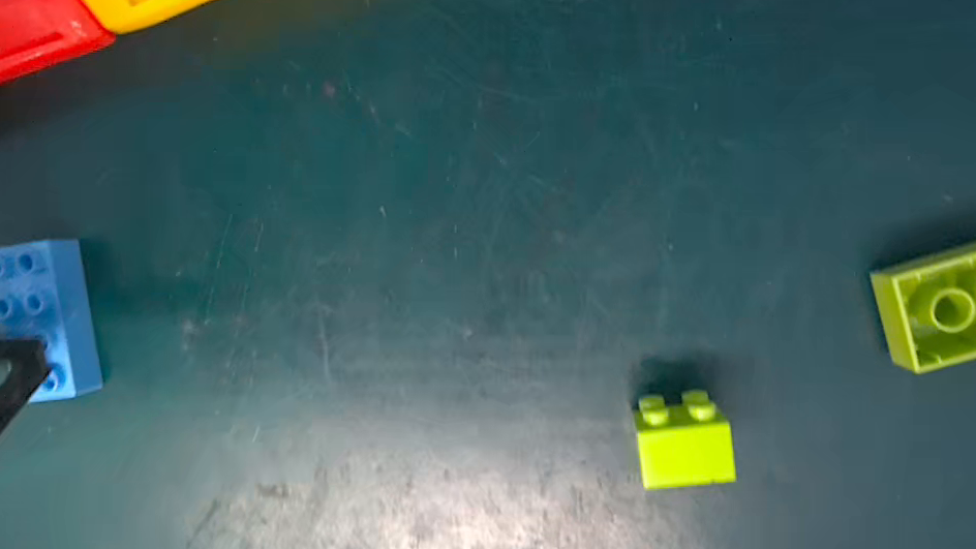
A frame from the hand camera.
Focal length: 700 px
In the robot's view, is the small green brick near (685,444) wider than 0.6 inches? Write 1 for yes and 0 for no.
1
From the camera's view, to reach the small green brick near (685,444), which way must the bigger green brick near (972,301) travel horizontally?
left
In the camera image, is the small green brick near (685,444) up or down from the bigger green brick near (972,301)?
down
